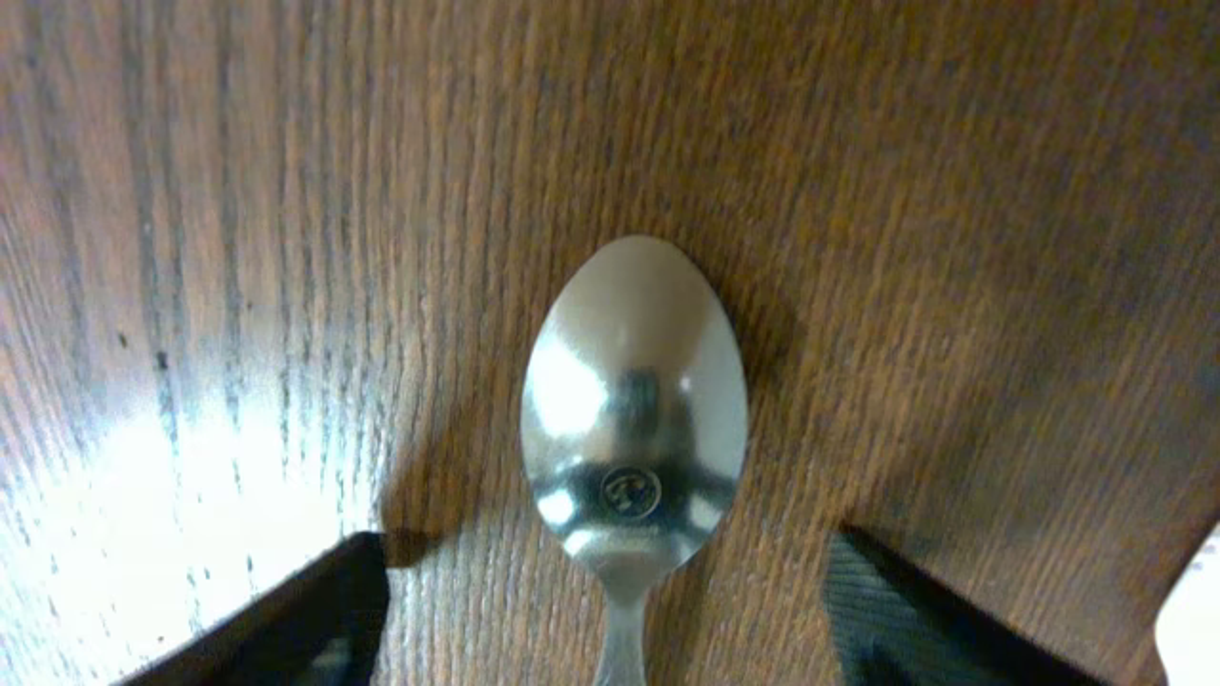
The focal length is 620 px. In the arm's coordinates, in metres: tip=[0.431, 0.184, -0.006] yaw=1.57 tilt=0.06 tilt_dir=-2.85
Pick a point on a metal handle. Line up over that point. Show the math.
Metal handle: pixel (630, 629)
Spot straight below the gripper: (605, 562)
Error right in the picture ≈ 0.003 m
Error up in the picture ≈ -0.001 m
Picture right, in the arm's axes = (cos(yaw), sin(yaw)) = (cos(1.57), sin(1.57)) = (0.001, 1.000)
Picture up, in the arm's axes = (-sin(yaw), cos(yaw)) = (-1.000, 0.001)
Move = error right * picture right + error up * picture up = 0.003 * (0.001, 1.000) + (-0.001) * (-1.000, 0.001) = (0.001, 0.003) m
Target = tip + move = (0.431, 0.184) + (0.001, 0.003) = (0.432, 0.187) m
Length of the move = sqrt(0.001^2 + 0.003^2) = 0.003 m
Lined up already (within 0.02 m)? 0.003 < 0.02, so yes
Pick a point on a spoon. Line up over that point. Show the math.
Spoon: pixel (633, 399)
Spot straight below the gripper: (605, 562)
Error right in the picture ≈ 0.003 m
Error up in the picture ≈ 0.033 m
Picture right, in the arm's axes = (cos(yaw), sin(yaw)) = (cos(1.57), sin(1.57)) = (0.001, 1.000)
Picture up, in the arm's axes = (-sin(yaw), cos(yaw)) = (-1.000, 0.001)
Move = error right * picture right + error up * picture up = 0.003 * (0.001, 1.000) + 0.033 * (-1.000, 0.001) = (-0.033, 0.003) m
Target = tip + move = (0.431, 0.184) + (-0.033, 0.003) = (0.398, 0.187) m
Length of the move = sqrt((-0.033)^2 + 0.003^2) = 0.033 m
Lined up already (within 0.02 m)? 0.033 >= 0.02, so no
